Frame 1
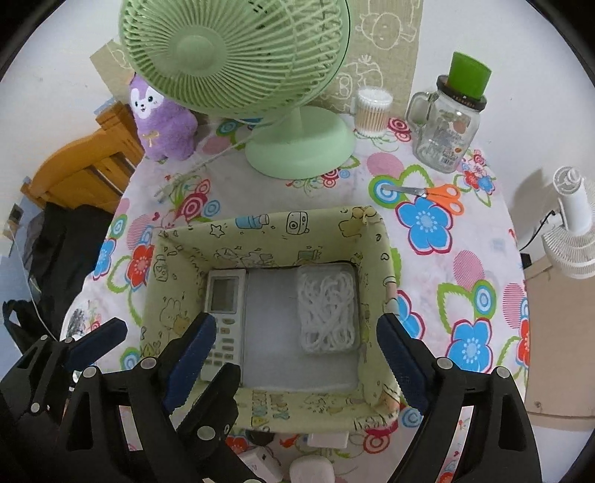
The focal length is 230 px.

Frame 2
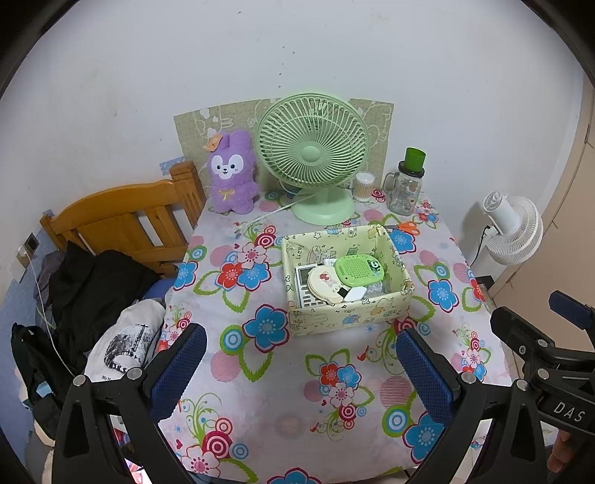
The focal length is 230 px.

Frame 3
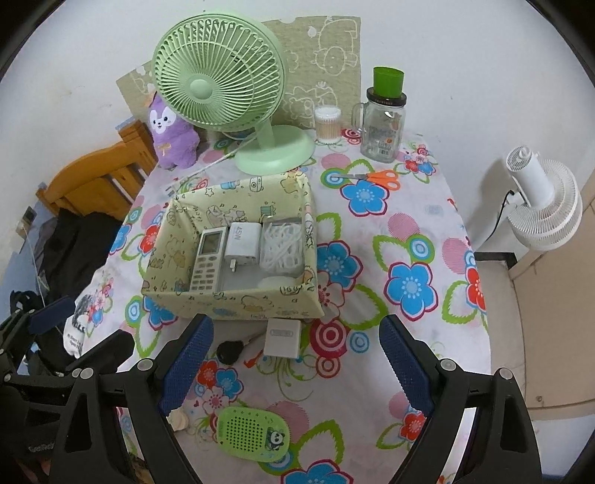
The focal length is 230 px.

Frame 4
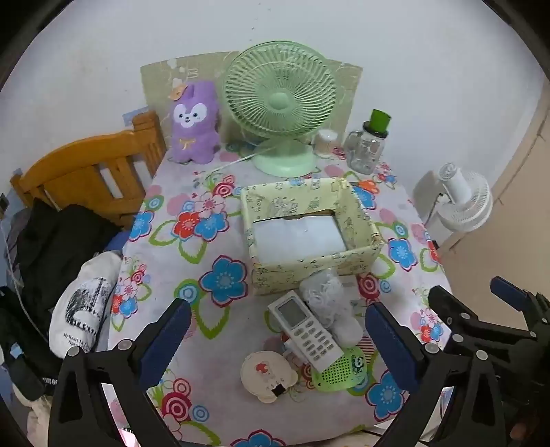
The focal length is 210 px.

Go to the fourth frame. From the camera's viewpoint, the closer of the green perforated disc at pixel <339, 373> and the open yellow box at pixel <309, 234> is the green perforated disc.
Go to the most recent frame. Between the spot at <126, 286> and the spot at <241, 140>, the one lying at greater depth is the spot at <241, 140>.
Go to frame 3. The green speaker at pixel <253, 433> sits 21 centimetres from the camera.
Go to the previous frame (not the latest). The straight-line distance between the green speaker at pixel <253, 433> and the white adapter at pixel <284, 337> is 13 centimetres.
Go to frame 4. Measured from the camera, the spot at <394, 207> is 49 centimetres away.
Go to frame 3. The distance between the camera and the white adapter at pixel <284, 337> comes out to 25 centimetres.
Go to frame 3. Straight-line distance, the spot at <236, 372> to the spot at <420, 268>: 29 centimetres.
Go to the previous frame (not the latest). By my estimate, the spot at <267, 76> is 23 centimetres from the camera.
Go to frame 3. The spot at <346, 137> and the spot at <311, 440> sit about 56 centimetres from each other.
